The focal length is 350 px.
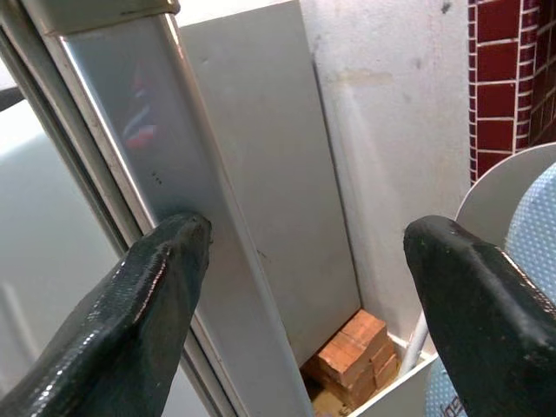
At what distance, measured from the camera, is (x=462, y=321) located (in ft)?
0.24

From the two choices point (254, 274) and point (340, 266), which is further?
point (340, 266)

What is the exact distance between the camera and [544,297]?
0.06 meters

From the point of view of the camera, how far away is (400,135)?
711mm

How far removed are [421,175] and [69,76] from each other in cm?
72.2

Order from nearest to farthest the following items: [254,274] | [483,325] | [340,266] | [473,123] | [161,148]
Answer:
[483,325] → [161,148] → [254,274] → [473,123] → [340,266]

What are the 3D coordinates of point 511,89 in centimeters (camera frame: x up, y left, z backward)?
(15.3, -31.3, -46.0)

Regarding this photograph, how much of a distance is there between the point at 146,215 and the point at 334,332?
0.92 m

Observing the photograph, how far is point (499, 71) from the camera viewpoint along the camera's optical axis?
46.2cm

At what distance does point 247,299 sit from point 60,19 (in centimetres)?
9.5

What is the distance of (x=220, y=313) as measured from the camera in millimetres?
120

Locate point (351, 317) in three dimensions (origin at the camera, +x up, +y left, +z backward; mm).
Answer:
(-319, -218, -999)

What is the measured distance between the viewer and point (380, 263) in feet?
3.08

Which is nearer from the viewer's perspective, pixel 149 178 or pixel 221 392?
pixel 149 178

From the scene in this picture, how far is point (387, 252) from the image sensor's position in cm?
90.1

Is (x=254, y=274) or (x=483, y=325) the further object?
(x=254, y=274)

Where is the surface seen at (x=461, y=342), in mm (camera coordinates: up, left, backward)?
(-29, -40, -74)

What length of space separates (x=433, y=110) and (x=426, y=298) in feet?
2.03

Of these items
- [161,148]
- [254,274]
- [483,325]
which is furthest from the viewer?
[254,274]

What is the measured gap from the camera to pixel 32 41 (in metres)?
0.09

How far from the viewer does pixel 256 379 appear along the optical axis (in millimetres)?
138

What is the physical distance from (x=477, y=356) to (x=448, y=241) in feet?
0.08
